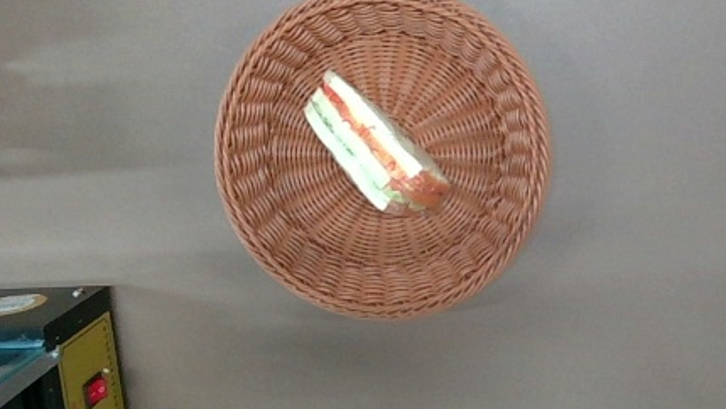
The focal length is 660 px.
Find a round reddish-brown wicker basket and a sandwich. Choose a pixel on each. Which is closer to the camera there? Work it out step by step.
Round reddish-brown wicker basket: at (260, 196), depth ≈ 61.0 cm
Sandwich: at (375, 146), depth ≈ 52.4 cm
Depths: 52.4 < 61.0
Answer: sandwich
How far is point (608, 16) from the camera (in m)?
0.599
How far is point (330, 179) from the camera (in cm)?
62.2
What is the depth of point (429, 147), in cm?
61.1
